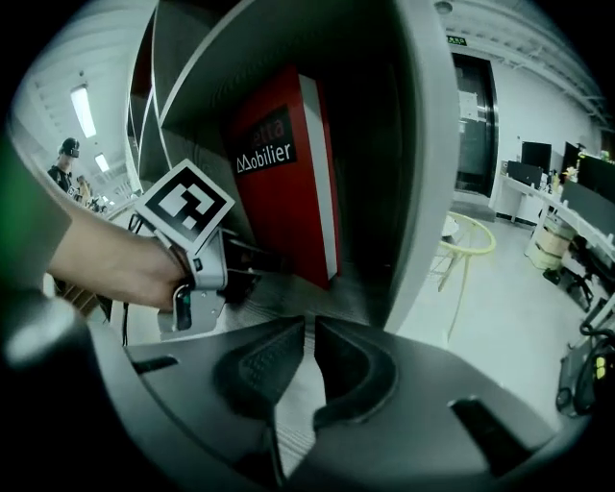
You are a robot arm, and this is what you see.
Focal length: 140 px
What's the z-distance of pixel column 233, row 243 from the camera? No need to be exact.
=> 0.14 metres.
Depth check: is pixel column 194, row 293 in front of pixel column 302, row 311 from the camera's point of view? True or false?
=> True.
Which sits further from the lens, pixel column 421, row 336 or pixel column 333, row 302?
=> Pixel column 333, row 302.
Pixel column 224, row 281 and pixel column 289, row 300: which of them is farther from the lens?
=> Pixel column 289, row 300.
